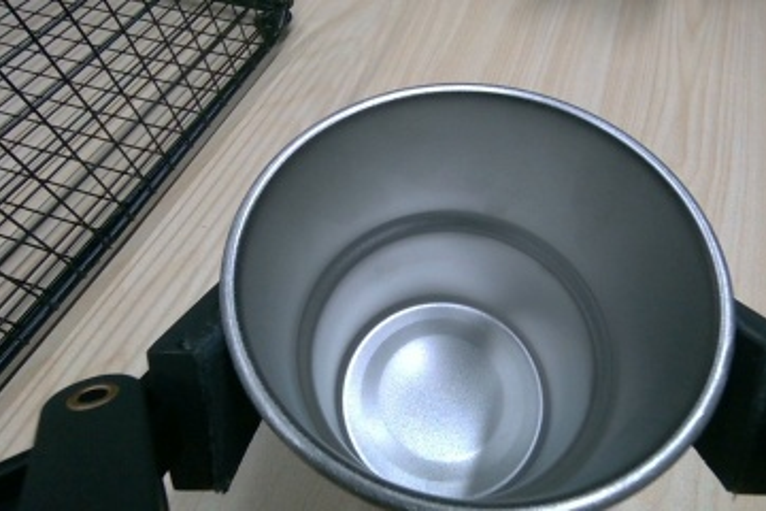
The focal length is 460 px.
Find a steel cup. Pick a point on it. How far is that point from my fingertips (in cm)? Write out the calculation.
Where the fingertips would meet: at (454, 286), depth ≈ 11.4 cm
Steel cup: at (473, 309), depth ≈ 12.6 cm
Ahead = object depth - fingertip depth = 12.6 - 11.4 = 1.2 cm
Right of the fingertips ≈ 0.6 cm
Down from the fingertips ≈ 0.7 cm
Distance = √(ahead² + right² + down²) = √(1.2² + 0.6² + 0.7²) = 1.5 cm
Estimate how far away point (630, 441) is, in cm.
6.5
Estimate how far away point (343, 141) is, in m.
0.08
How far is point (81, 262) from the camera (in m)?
0.16
